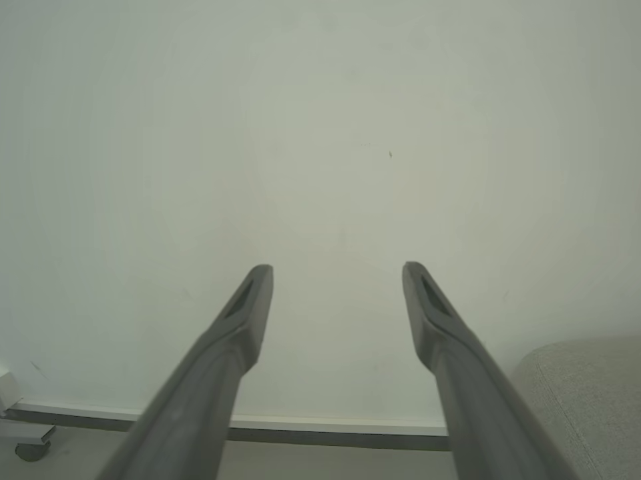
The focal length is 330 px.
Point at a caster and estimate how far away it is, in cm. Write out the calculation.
Pixel: (31, 452)
Edge pixels: (15, 453), (47, 450)
Span in the image = sqrt((47 - 15)**2 + (453 - 450)**2) = 32 px
Physical span ~ 6.5 cm
Depth = focal length * physical span / span in the image = 330 * 6.5 / 32 = 67.0 cm
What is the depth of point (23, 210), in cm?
59.3
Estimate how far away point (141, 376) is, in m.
0.684
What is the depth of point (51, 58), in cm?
49.6
